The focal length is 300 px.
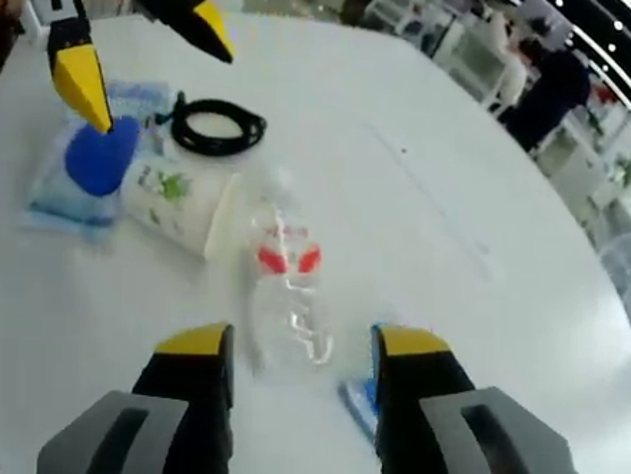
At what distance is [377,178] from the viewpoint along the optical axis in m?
0.39

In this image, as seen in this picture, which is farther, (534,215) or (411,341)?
(534,215)

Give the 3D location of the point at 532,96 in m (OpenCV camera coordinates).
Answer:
(1.766, -1.030, 1.771)

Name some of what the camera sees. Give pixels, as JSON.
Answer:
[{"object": "clear bottle", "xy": [289, 272]}]

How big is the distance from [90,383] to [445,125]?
0.70 m

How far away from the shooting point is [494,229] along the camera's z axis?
0.43 meters

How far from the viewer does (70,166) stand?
217mm

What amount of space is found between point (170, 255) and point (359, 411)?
0.20 m

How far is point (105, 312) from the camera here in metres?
0.19

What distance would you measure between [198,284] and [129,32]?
1.625ft

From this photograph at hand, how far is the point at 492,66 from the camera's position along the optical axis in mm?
1713

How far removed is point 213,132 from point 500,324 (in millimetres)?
427

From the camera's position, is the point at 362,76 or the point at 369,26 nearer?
the point at 362,76

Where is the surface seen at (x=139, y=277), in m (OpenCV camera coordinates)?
(-0.139, 0.036, 0.213)

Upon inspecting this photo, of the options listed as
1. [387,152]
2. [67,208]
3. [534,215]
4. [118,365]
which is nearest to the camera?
[118,365]

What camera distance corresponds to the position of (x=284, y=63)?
0.48 metres

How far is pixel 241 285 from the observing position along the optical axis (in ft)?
0.81

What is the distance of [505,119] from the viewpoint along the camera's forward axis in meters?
2.06
